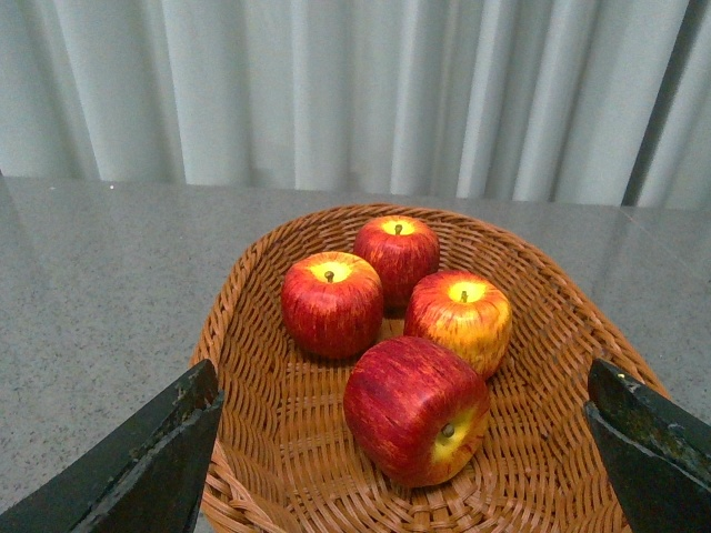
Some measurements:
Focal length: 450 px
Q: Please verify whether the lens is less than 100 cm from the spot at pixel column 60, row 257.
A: yes
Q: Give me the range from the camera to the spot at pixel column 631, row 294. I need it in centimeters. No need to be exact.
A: 43 cm
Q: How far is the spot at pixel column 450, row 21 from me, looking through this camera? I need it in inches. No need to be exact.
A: 22 in
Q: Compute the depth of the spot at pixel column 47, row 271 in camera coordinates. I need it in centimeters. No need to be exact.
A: 43 cm
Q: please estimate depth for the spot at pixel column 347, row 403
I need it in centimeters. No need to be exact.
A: 22 cm
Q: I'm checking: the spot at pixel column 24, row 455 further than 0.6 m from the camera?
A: no
